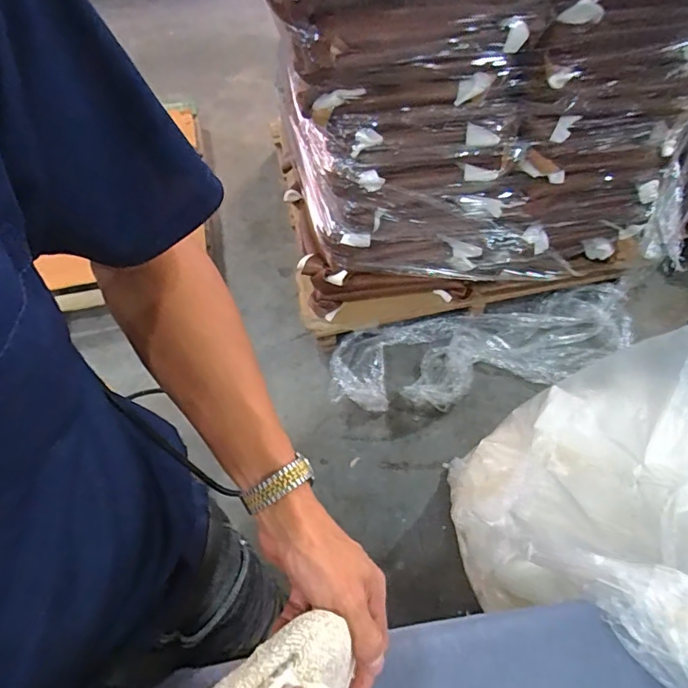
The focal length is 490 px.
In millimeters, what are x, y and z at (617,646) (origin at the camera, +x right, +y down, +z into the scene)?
(250, 277, 451)

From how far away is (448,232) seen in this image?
4.218ft

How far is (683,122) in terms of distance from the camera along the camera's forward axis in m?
1.136

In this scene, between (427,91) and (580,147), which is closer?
(427,91)

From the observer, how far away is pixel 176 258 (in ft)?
1.088

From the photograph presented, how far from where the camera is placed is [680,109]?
3.573ft

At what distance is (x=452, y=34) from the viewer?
941 millimetres

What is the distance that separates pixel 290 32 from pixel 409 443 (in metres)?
0.981

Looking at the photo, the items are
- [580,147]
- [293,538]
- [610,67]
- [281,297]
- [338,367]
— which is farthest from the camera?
[281,297]

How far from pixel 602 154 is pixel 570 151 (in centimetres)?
9.7

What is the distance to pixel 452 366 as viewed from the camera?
4.669 ft

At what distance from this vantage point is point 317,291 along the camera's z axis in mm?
1410

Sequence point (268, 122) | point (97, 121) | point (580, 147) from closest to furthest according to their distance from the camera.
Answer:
point (97, 121) < point (580, 147) < point (268, 122)

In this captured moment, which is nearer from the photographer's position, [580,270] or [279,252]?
[580,270]

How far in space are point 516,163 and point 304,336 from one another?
76.4cm

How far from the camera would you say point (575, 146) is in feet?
3.776

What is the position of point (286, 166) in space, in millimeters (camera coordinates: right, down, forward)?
(-196, -611, 1701)

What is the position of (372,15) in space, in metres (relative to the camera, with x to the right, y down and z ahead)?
(0.052, -0.607, 0.916)

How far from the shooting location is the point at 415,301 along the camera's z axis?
1455mm

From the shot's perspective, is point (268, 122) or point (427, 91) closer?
point (427, 91)

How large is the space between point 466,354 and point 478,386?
10.0 cm

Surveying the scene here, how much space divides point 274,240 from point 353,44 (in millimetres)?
961

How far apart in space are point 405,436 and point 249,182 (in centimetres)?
131.2
